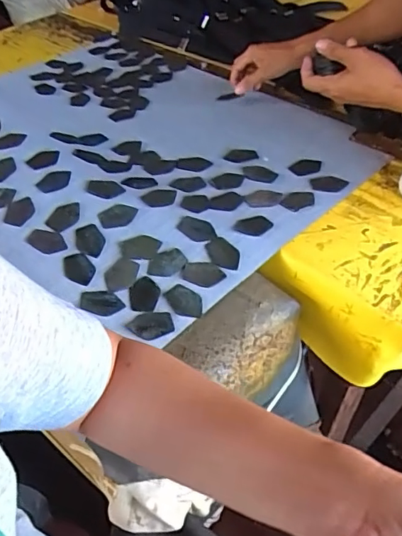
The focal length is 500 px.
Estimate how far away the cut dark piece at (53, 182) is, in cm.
74.6
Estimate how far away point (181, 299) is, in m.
0.62
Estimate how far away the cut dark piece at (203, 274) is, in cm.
64.1
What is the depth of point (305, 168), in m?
0.78
